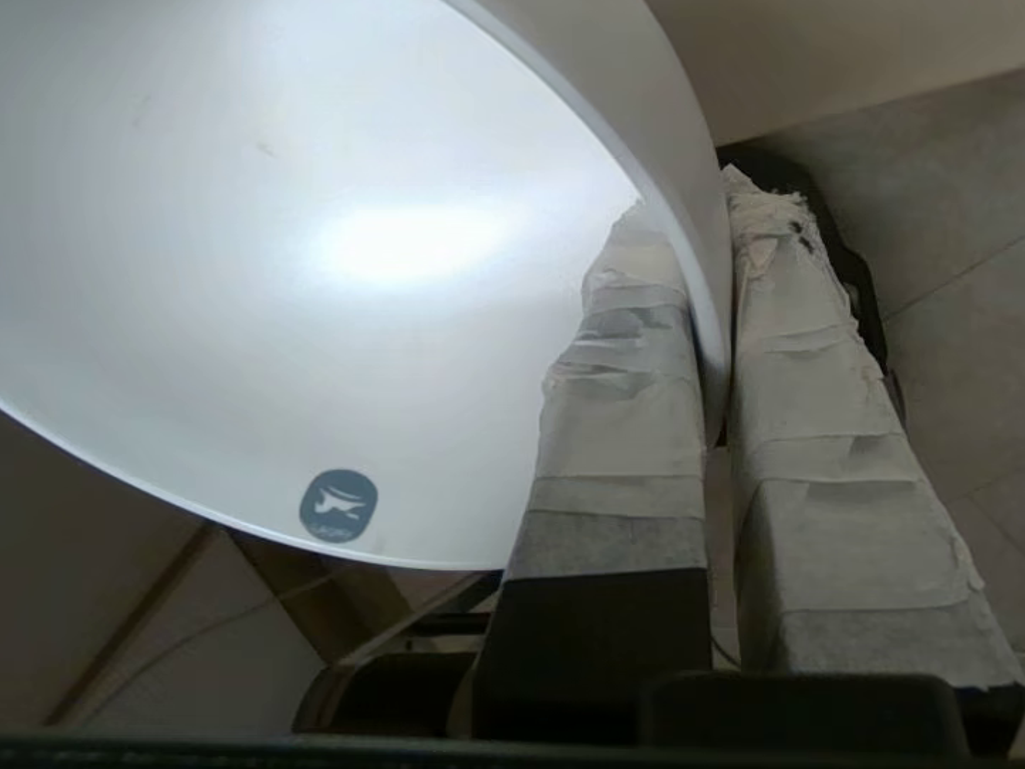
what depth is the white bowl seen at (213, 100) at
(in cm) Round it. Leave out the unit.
14

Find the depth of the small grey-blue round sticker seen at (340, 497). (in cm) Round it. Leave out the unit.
16

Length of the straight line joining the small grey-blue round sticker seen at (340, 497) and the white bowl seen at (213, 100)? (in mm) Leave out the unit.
69

